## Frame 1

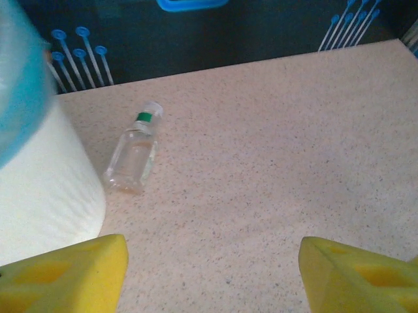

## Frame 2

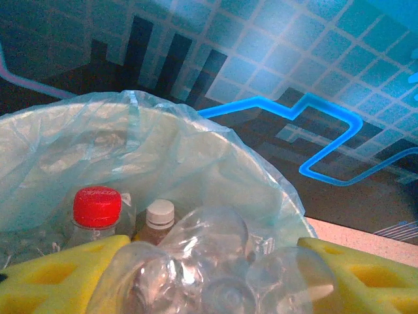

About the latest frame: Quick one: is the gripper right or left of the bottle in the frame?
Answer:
right
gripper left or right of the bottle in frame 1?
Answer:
right
